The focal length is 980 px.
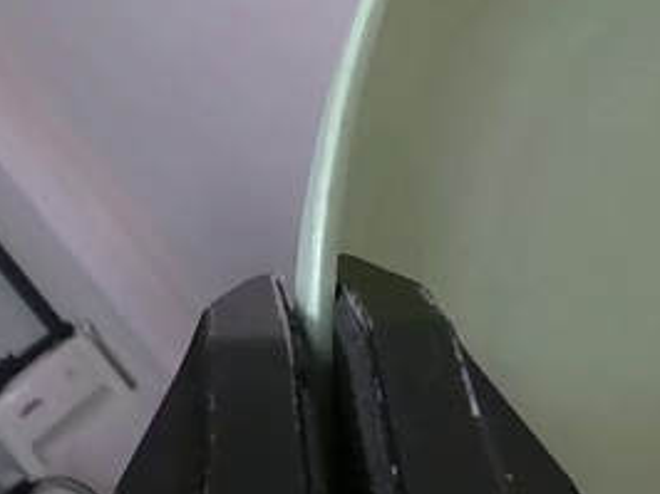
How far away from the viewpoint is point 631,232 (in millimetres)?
137

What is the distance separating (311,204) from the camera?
0.09 m

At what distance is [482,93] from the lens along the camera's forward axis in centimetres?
12.6

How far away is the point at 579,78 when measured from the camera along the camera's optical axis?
13.5 cm

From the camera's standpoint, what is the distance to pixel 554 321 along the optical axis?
0.424ft

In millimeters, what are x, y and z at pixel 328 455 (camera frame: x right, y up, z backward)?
(0, -16, -78)

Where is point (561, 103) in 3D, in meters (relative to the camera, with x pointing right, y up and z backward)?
(0.030, 0.019, -0.133)

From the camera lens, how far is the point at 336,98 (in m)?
0.09

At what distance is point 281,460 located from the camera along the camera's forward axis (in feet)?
0.22

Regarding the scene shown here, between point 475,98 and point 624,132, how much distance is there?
0.03 m

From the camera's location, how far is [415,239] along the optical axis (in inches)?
4.59

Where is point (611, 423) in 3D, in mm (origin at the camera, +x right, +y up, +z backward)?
(36, -23, -130)

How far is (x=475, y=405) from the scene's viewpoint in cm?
7.4

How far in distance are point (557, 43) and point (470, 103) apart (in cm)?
1.8
